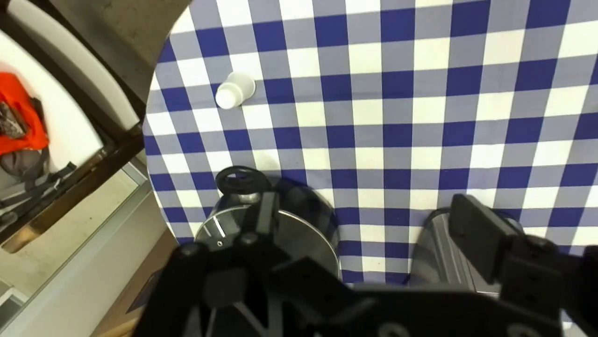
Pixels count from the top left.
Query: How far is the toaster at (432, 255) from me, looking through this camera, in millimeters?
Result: about 563 millimeters
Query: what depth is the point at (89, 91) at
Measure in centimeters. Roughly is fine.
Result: about 102 centimeters
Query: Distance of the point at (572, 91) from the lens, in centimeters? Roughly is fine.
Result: about 46 centimeters
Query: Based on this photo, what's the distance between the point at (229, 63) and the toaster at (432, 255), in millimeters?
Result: about 446 millimeters
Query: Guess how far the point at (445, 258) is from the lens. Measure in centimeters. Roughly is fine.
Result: about 51 centimeters
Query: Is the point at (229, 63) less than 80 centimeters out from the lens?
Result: yes
